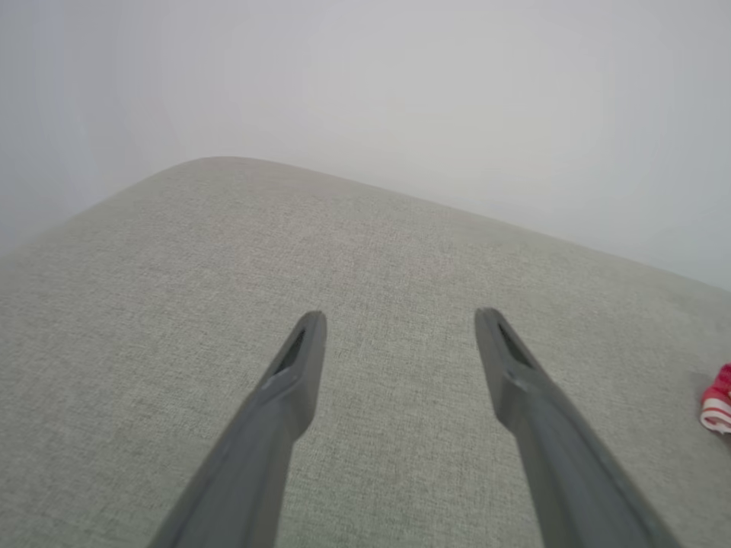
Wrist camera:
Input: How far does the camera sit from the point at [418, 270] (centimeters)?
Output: Approx. 30.0 centimeters
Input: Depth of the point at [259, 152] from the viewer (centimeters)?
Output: Approx. 60.8 centimeters
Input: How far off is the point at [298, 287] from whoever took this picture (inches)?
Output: Approx. 10.5 inches
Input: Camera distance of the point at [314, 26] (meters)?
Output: Approx. 0.488 meters
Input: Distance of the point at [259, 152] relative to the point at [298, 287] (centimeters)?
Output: Approx. 41.5 centimeters
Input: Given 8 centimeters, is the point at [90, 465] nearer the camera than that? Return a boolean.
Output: False
